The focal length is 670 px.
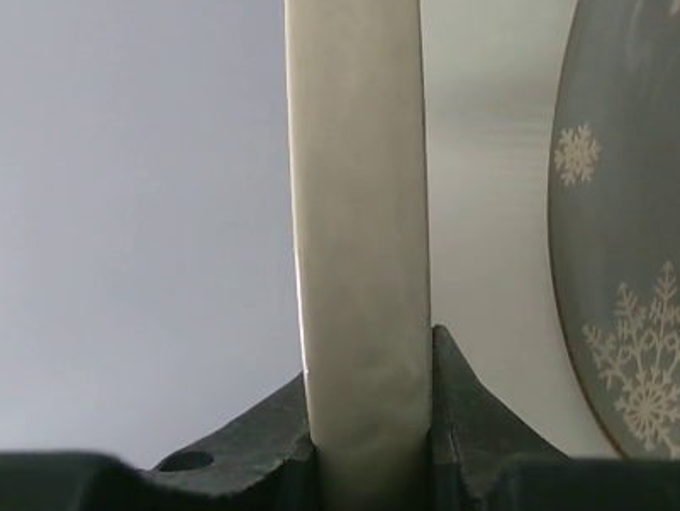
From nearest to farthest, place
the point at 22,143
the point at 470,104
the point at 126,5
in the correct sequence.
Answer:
the point at 470,104 < the point at 126,5 < the point at 22,143

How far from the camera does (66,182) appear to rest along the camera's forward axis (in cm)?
48.4

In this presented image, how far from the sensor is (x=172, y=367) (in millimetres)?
522

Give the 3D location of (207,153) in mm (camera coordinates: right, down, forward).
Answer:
(-89, -69, 468)

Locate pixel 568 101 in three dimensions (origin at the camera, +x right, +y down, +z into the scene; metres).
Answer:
(0.096, -0.065, 0.269)

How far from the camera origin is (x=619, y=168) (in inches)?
9.34

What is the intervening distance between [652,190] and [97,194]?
0.383m

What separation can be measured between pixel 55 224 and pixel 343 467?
46.1cm

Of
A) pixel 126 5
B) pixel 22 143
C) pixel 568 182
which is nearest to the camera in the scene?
pixel 568 182

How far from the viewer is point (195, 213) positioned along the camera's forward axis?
19.02 inches

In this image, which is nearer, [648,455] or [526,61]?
[648,455]

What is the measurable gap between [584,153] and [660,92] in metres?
0.051

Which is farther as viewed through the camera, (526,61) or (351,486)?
(526,61)

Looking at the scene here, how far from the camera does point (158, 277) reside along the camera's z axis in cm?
50.1

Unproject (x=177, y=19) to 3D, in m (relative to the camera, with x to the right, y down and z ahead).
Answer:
(-0.099, -0.145, 0.423)

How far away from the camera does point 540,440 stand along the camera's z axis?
8.2 cm

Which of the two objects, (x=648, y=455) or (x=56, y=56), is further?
(x=56, y=56)

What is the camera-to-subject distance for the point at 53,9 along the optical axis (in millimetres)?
413

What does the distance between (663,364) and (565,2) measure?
0.478 ft

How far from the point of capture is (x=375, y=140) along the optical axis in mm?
77

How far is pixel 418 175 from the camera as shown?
0.260 feet

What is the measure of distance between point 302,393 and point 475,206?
21.2 centimetres
